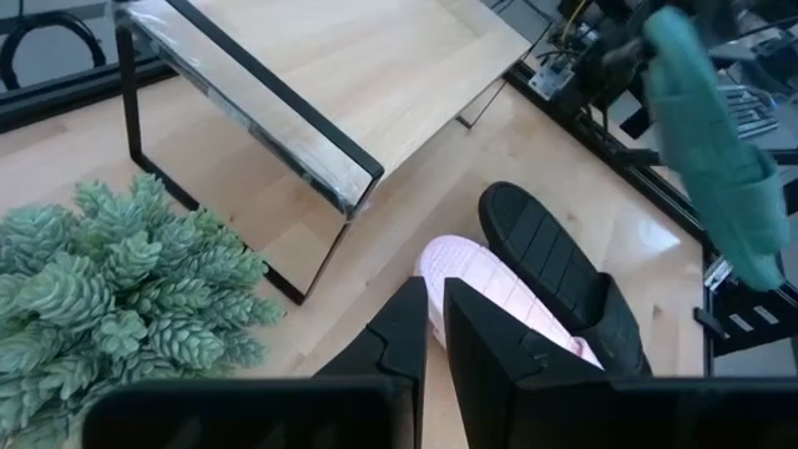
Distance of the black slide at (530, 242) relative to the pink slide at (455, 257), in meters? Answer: 0.089 meters
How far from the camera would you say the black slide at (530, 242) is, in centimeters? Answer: 41.9 centimeters
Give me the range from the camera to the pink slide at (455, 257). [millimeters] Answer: 387 millimeters
